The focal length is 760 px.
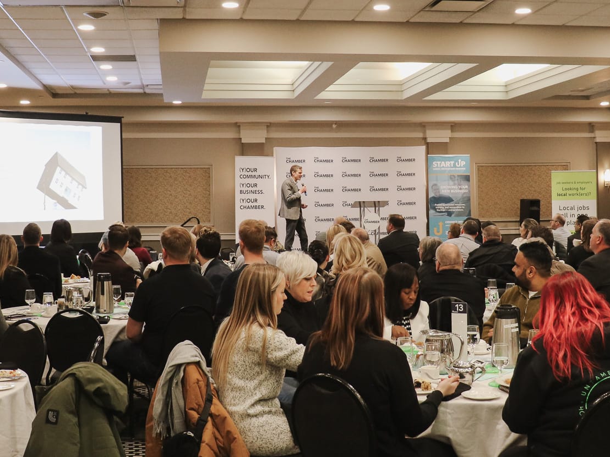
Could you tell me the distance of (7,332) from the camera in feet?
13.4

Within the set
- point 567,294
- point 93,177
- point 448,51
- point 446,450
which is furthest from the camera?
point 93,177

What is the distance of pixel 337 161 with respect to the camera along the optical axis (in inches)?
532

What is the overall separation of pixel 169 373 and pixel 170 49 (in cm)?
575

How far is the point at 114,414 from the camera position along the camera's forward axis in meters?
2.74

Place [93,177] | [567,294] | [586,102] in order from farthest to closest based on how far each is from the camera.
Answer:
1. [586,102]
2. [93,177]
3. [567,294]

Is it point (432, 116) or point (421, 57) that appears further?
point (432, 116)

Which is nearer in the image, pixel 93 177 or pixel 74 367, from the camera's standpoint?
pixel 74 367

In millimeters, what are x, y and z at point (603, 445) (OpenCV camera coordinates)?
(903, 656, 2296)

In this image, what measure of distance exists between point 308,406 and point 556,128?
13.6 meters

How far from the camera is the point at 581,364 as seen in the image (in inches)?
91.3

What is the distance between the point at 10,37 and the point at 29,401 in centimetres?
590

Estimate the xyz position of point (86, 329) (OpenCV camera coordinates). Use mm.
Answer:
(-1337, 621, 4665)

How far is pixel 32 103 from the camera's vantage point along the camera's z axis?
1286cm

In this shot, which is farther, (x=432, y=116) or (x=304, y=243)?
(x=432, y=116)

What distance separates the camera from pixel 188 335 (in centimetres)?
430

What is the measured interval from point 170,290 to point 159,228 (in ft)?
32.6

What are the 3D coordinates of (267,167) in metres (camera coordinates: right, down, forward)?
(-0.66, -1.08, 13.46)

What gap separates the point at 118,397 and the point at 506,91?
11.1m

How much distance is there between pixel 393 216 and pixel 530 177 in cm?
758

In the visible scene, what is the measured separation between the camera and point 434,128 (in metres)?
14.4

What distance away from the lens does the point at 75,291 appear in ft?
18.8

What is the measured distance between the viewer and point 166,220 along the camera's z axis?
14.1m
